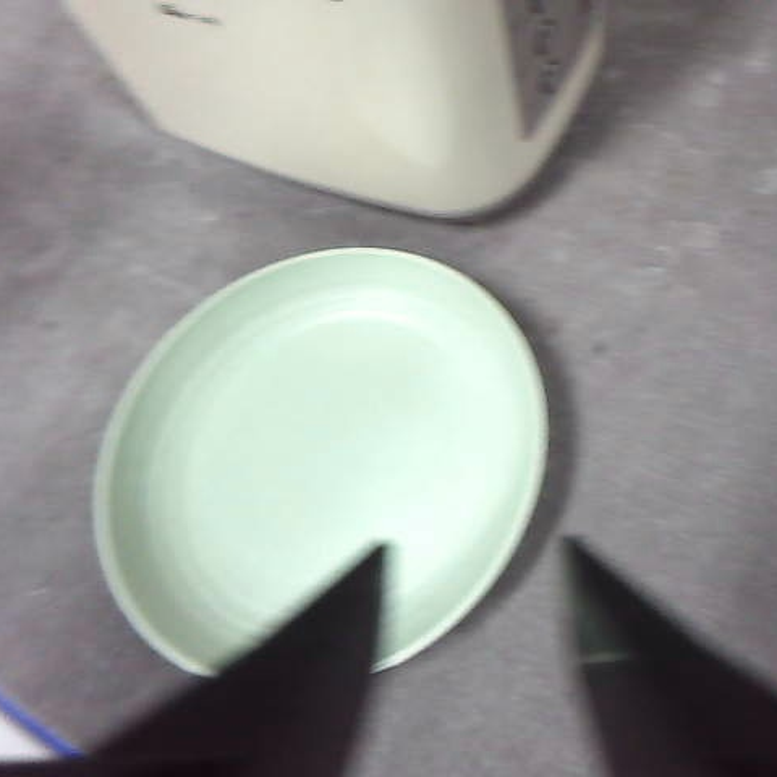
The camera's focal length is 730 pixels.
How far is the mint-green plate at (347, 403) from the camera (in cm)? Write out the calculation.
True size ≈ 20.0 cm
Edges: (98, 465), (544, 453)
Size in pixels = √((544 − 98)² + (465 − 453)²) = 446 px
Depth = focal length × true size ÷ size in pixels = 730 × 20.0 ÷ 446 = 32.7 cm
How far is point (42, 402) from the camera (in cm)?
38.6
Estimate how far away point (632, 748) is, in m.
0.085
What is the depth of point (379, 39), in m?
0.270
